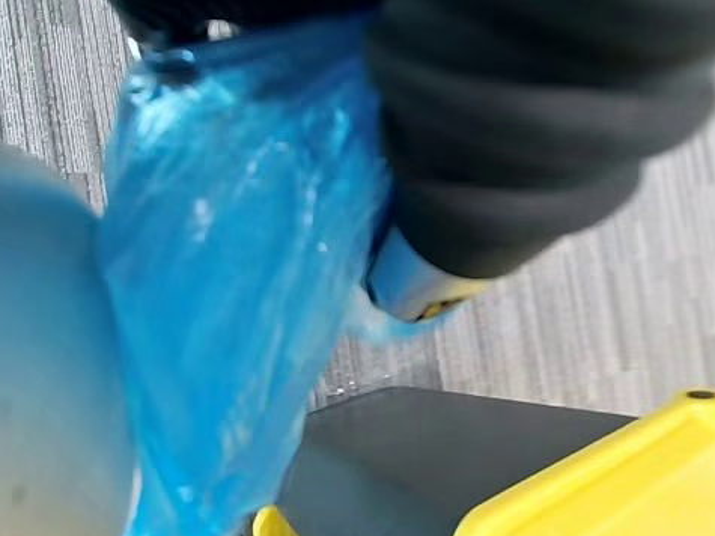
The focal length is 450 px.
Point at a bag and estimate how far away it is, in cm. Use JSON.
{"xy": [225, 341], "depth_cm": 8.7}
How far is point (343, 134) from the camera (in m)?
0.078
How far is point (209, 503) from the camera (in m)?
0.089
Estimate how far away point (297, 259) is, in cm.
8.4
